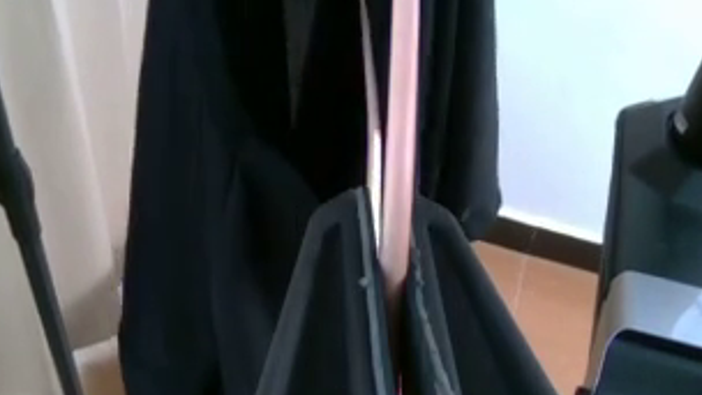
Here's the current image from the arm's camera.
I'd like the distance from the camera to the spot at (511, 123).
=> About 152 centimeters.
What is the distance between the camera and the spot at (583, 56)?
=> Depth: 139 centimeters.
Does the spot at (518, 47) or the spot at (3, 49) sit farther from the camera?
=> That would be the spot at (518, 47).
In this image, is the spot at (49, 5) over 60 centimeters away from the camera?
=> yes
